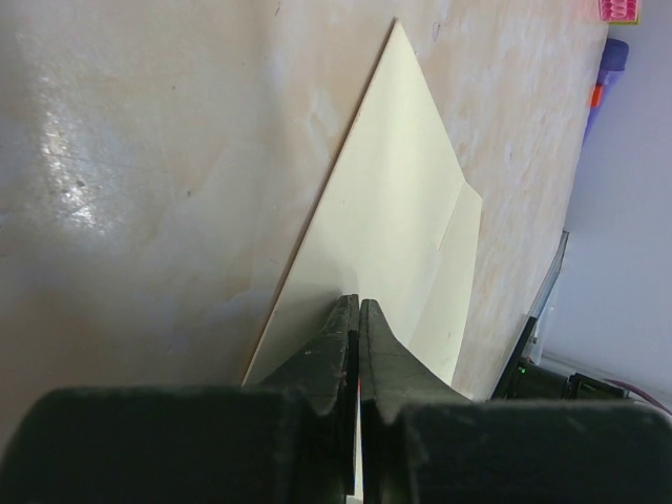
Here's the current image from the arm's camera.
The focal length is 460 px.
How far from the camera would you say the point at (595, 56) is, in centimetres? ~50.0 centimetres
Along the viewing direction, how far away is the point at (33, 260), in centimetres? ~6.9 centimetres
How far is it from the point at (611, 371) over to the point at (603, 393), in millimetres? ~425 millimetres
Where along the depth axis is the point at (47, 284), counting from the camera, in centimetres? ~7.2 centimetres
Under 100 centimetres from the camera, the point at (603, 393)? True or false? true
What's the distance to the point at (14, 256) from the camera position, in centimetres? ~6.7 centimetres
